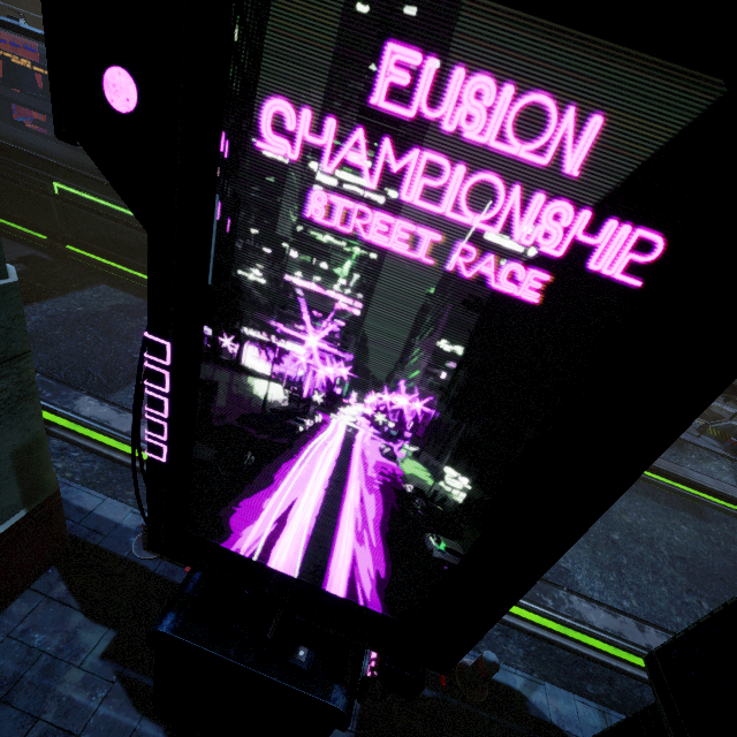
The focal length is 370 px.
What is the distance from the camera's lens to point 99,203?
1114 centimetres

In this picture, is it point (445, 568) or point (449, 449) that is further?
point (445, 568)

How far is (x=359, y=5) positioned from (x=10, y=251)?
16.6m

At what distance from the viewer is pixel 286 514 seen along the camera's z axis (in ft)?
6.52

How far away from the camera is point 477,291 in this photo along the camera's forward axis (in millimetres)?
1252

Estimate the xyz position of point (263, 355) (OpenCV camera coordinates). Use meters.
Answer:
(-0.45, -0.06, 1.56)

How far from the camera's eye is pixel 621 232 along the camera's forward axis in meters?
1.09

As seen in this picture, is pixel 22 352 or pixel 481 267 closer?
pixel 481 267

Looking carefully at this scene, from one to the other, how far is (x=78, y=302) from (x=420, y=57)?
1341cm

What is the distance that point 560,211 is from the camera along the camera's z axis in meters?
1.10

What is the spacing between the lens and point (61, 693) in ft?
11.9

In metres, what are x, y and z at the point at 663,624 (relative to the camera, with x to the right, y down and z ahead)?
(6.23, 5.40, 7.77)

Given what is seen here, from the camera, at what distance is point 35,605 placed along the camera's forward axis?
4121mm

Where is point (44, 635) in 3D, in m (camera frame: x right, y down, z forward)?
(-3.47, 2.85, 3.94)

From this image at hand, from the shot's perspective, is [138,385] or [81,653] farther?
[81,653]

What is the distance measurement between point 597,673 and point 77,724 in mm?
7558

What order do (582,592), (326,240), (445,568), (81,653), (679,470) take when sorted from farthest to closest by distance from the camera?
(679,470) > (582,592) > (81,653) > (445,568) > (326,240)

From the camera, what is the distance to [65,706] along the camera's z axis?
356cm

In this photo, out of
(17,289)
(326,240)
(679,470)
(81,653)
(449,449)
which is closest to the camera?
(326,240)

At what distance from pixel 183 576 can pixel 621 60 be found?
6.04m

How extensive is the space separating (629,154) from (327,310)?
40.1 inches

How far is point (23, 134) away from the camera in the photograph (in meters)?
10.9

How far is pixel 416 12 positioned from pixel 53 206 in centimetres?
1523
